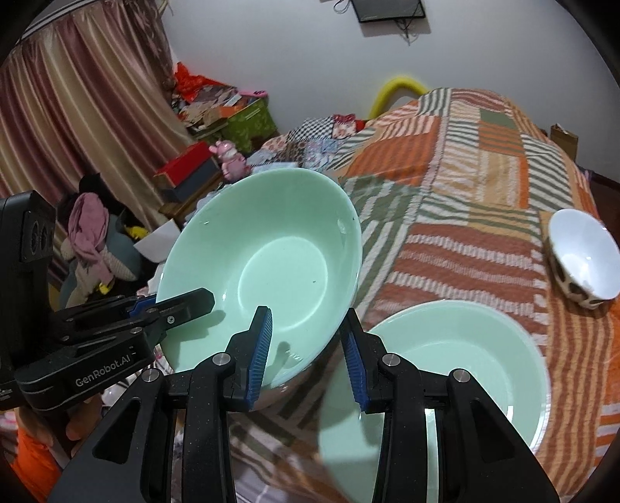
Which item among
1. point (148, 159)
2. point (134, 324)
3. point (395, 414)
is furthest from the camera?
point (148, 159)

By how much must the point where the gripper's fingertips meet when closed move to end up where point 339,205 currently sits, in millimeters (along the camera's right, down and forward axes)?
(19, -65, 2)

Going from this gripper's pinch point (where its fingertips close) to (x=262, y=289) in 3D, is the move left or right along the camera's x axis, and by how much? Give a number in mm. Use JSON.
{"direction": "left", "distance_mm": 30}

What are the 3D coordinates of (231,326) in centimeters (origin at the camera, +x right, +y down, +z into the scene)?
(-5.1, 5.0, 16.2)

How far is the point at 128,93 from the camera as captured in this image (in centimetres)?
103.4

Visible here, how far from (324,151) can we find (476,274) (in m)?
0.87

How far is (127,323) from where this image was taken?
0.10 meters

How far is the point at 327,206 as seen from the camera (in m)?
0.14

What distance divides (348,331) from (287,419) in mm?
146

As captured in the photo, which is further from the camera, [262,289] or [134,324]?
[262,289]

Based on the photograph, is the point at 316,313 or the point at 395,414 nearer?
the point at 395,414

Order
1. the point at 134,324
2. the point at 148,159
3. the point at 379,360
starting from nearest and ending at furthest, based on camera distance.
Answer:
the point at 379,360 < the point at 134,324 < the point at 148,159

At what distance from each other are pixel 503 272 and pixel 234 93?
1984 mm

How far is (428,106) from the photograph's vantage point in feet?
1.65

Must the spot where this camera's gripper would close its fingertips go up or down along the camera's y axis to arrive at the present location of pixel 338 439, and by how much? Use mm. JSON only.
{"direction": "down", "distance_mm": 103}

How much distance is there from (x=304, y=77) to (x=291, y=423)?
1788 mm

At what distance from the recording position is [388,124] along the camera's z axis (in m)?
0.56

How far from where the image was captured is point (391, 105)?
48.87 inches

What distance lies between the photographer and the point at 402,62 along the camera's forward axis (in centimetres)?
98.3

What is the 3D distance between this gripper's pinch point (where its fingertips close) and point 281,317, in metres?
0.03

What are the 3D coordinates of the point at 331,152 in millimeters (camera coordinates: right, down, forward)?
(117, -437, 931)

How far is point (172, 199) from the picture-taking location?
1.02 metres

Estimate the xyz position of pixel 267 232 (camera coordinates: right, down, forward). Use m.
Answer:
(-0.027, -0.019, 0.184)

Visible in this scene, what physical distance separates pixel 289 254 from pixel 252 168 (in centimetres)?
94.2

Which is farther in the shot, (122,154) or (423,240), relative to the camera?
(122,154)

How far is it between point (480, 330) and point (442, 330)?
36mm

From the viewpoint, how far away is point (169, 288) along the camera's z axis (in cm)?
15.6
